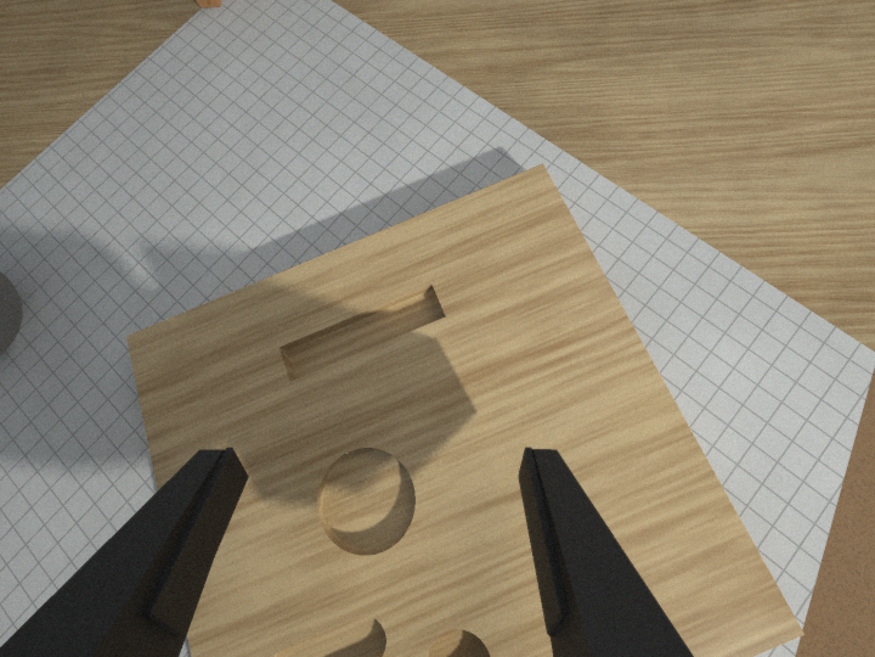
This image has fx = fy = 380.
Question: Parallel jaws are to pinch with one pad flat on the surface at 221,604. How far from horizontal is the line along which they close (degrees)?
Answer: 90

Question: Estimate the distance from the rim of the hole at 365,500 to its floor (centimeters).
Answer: 0.5

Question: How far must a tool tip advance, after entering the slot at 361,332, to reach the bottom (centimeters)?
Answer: 0.7

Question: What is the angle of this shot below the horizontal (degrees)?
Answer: 77

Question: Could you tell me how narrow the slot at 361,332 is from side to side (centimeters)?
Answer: 1.4

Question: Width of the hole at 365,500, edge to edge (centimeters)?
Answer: 3.3

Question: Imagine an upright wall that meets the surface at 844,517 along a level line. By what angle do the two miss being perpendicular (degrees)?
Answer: 11

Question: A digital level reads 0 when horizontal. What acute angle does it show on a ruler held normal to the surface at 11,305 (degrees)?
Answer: 0

